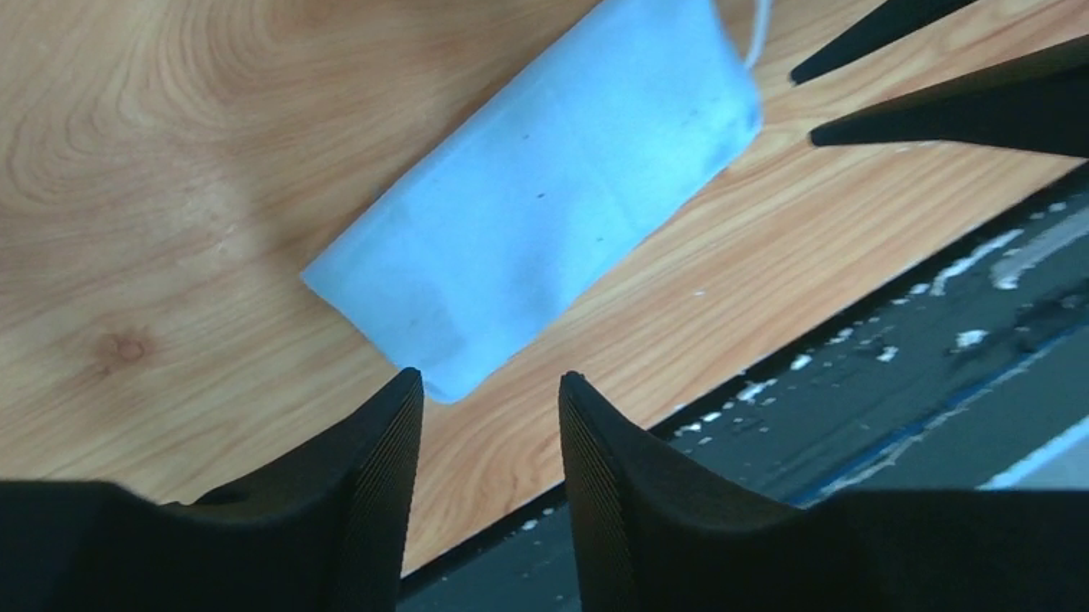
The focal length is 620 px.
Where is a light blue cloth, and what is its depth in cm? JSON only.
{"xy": [624, 118], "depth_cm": 18.6}
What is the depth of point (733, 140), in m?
0.199
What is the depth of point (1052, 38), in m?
0.225
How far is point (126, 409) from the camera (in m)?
0.173
